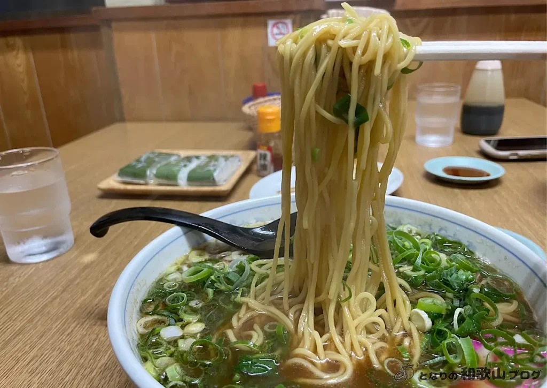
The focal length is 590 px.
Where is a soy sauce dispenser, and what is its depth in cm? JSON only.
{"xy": [484, 100], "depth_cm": 83.9}
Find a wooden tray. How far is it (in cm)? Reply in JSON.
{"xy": [182, 190], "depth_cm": 67.1}
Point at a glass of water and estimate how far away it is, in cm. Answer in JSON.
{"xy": [436, 113], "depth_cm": 82.0}
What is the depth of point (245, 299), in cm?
47.2
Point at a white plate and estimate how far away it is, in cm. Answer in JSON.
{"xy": [275, 183], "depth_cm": 67.5}
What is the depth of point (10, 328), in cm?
47.8
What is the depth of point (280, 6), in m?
1.017
